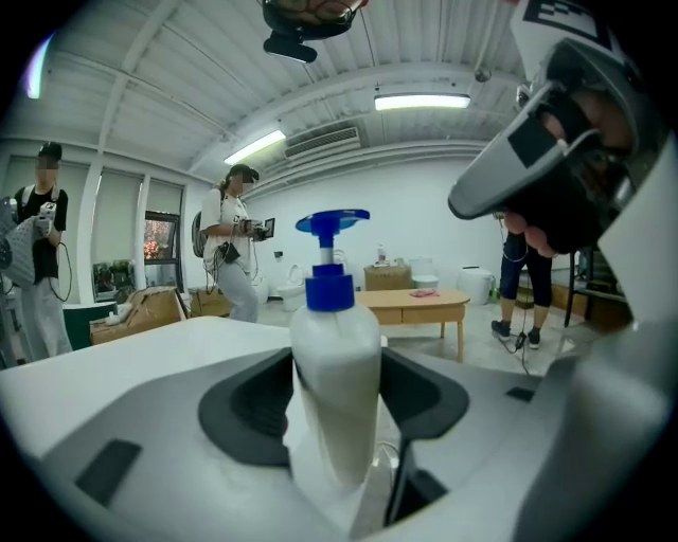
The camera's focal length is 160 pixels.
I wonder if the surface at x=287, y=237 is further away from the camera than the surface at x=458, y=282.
Yes
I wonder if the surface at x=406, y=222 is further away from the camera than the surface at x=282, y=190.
No
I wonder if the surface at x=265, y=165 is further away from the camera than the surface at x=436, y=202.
Yes
